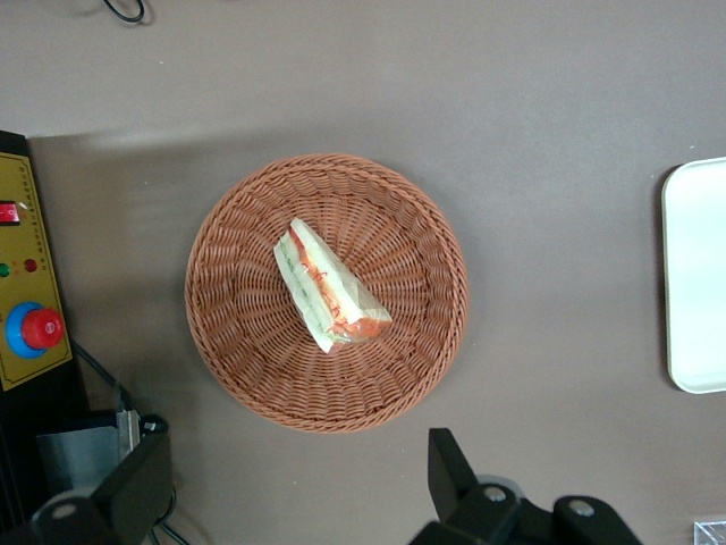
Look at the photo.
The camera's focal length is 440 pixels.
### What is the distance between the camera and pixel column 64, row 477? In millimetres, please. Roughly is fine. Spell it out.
four hundred seventy millimetres

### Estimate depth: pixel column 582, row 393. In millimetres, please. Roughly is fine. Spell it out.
five hundred twenty millimetres

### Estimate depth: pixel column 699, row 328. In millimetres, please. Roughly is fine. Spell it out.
five hundred four millimetres

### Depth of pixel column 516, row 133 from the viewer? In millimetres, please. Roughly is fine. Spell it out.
four hundred seventy-eight millimetres

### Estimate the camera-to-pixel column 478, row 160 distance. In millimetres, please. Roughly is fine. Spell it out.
four hundred eighty-three millimetres

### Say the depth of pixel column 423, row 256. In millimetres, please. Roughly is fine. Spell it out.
four hundred eighty-five millimetres

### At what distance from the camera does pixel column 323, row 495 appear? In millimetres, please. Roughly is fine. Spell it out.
five hundred forty-six millimetres

